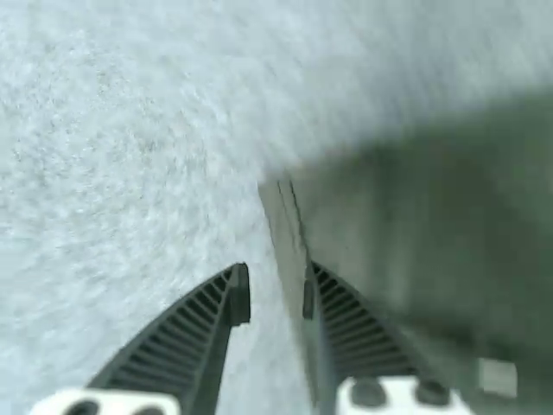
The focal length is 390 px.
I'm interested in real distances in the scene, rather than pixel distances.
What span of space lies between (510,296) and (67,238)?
0.872 feet

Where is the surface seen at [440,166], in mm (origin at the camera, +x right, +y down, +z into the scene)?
(91, -23, 215)

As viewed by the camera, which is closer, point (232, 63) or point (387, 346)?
point (387, 346)

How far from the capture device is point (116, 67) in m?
0.259

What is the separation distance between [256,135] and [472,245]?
136 millimetres

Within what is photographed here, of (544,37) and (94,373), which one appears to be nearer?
(544,37)

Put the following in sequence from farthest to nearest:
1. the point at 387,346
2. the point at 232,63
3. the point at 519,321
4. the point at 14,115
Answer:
1. the point at 14,115
2. the point at 232,63
3. the point at 519,321
4. the point at 387,346

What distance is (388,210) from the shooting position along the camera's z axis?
0.218 m

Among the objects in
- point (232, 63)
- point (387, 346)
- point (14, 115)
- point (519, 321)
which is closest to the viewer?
point (387, 346)

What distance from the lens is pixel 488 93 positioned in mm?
212

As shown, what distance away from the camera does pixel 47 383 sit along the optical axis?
0.828 ft

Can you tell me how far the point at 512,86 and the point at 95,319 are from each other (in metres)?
0.280

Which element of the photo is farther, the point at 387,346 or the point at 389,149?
the point at 389,149

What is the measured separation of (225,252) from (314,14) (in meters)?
0.152

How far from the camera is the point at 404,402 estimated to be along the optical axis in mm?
73

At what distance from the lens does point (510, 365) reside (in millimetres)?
200

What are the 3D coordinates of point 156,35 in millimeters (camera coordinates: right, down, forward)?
(-76, -112, 254)

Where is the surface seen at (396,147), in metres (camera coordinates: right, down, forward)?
(0.068, -0.034, 0.220)

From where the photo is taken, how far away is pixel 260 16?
0.240 meters

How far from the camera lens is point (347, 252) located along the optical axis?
0.725 feet

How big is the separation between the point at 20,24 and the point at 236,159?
19.2 cm

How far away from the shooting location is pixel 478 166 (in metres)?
0.211

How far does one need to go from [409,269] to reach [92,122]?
0.220m
